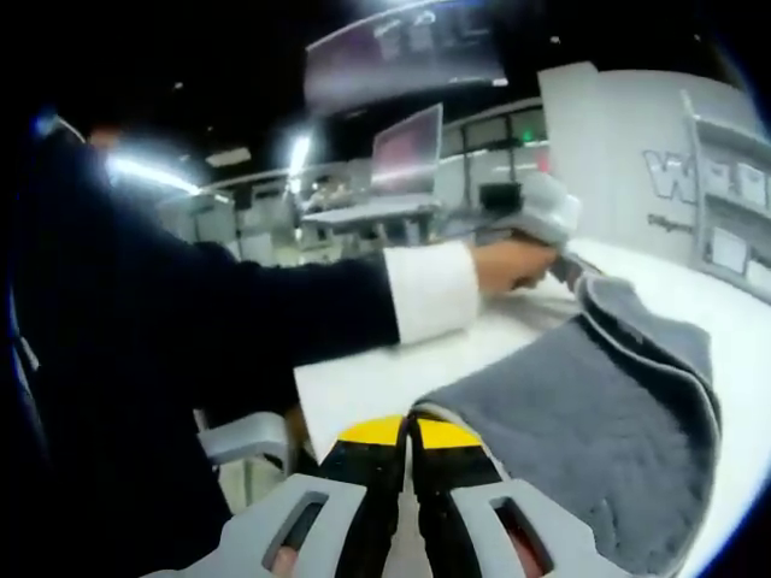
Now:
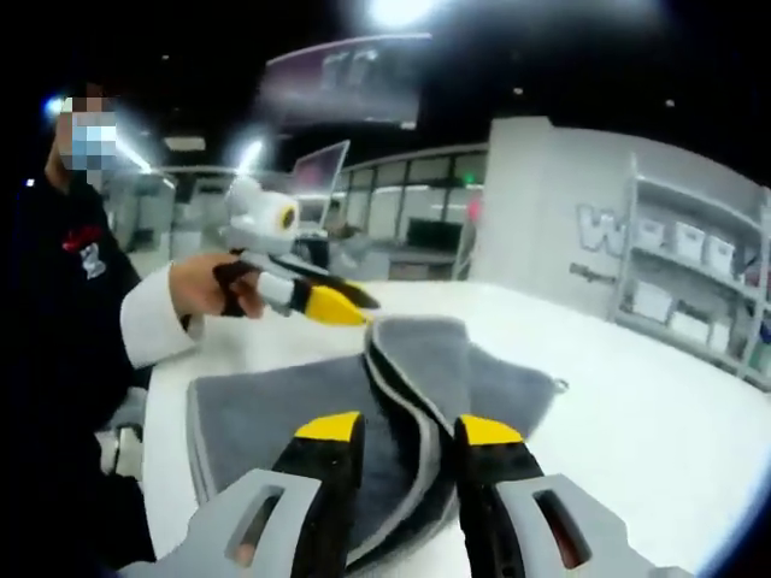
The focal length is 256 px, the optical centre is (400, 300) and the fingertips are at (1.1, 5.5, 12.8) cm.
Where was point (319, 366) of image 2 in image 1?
[556, 341]
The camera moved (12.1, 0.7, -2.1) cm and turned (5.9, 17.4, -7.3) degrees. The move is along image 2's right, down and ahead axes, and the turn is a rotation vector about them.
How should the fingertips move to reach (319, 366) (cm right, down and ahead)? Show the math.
In image 1: (556, 341)
Lens distortion: too large to triangulate
Estimated depth: about 22.4 cm
Right of the camera: about -7.5 cm
Down from the camera: about 6.2 cm
From the fingertips = (right, down, depth) - fingertips = (-7.5, 6.2, 22.4) - (1.1, 5.5, 12.8) = (-8.6, 0.7, 9.6) cm
Is that point where the fingertips would close? no
